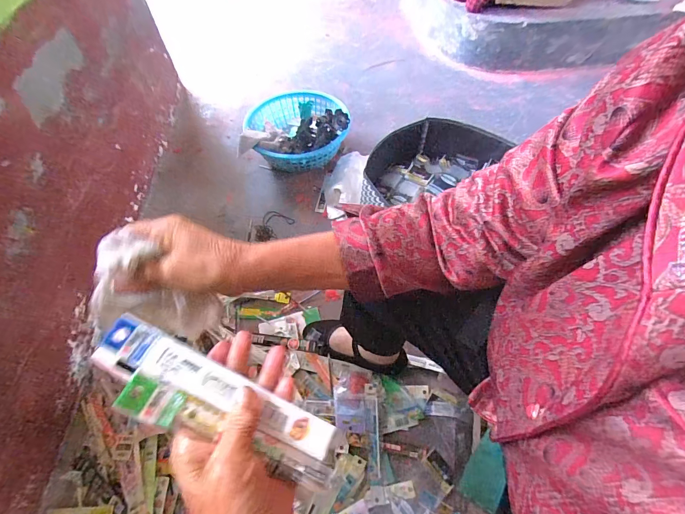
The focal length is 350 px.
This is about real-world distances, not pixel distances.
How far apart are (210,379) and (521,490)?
9.08 inches

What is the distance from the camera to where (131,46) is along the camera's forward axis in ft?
3.531

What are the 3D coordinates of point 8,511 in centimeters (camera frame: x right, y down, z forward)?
(-58.1, 44.2, 60.5)

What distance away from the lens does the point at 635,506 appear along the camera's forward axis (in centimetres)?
14.5

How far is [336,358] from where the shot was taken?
754 mm

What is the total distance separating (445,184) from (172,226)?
79.2 centimetres

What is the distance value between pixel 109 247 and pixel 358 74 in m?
1.400

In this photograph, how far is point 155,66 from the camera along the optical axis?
3.920 ft

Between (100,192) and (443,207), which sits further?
(100,192)

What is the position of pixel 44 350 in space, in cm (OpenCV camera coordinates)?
(-59.9, 18.8, 69.8)

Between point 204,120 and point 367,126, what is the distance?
2.021ft

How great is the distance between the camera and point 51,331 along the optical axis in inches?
28.15

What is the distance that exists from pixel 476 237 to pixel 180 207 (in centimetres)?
99.1

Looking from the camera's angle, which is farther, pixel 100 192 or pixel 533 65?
pixel 533 65

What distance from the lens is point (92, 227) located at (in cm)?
83.7

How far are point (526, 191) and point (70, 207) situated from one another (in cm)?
91.4

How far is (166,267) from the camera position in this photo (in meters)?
0.278

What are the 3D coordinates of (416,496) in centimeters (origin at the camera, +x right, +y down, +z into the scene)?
(13.3, 42.7, 62.0)

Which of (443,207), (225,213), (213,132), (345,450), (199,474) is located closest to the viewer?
(199,474)

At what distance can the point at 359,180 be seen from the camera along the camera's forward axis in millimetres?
1039

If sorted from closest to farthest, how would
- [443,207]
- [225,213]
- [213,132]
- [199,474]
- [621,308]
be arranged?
[621,308]
[199,474]
[443,207]
[225,213]
[213,132]

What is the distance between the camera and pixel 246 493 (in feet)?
0.691

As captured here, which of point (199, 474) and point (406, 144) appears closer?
point (199, 474)
